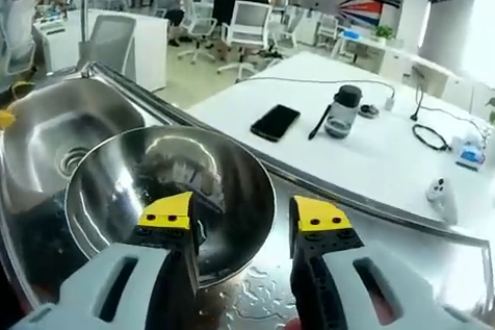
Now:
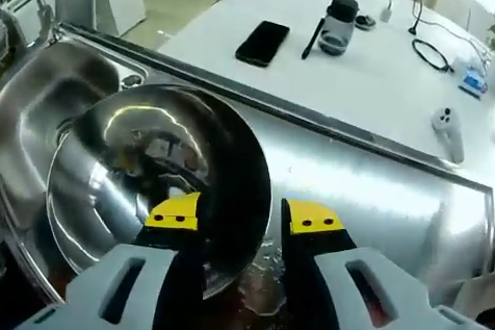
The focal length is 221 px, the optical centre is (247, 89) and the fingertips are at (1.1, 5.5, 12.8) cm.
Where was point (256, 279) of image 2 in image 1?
[245, 307]
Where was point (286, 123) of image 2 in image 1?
[291, 185]
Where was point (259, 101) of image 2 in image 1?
[271, 165]
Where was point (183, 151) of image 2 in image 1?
[205, 181]
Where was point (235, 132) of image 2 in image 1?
[251, 170]
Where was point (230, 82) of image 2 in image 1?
[246, 145]
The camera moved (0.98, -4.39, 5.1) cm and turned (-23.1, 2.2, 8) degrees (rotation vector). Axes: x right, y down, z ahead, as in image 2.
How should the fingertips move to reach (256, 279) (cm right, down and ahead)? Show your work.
Match in image 1: (245, 307)
Lens distortion: too large to triangulate
Depth by eye ≈ 15.7 cm
Right of the camera ≈ 0.9 cm
Down from the camera ≈ 18.7 cm
Offset = (right, down, depth) − fingertips = (0.9, 18.7, 15.7) − (1.1, 5.5, 12.8) = (-0.2, 13.2, 2.9) cm
Is that point where the fingertips would close? no
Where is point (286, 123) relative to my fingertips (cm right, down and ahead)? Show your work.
Match in image 1: (291, 185)
Lens distortion: too large to triangulate
Depth by eye ≈ 29.2 cm
Right of the camera = (x − centre x) × depth / focal length = (286 − 247) × 29.2 / 221 = 5.2 cm
Down from the camera = (y − centre y) × depth / focal length = (123 − 89) × 29.2 / 221 = 4.5 cm
Offset = (right, down, depth) − fingertips = (5.2, 4.5, 29.2) − (1.1, 5.5, 12.8) = (4.1, -1.0, 16.4) cm
Is that point where the fingertips would close? no
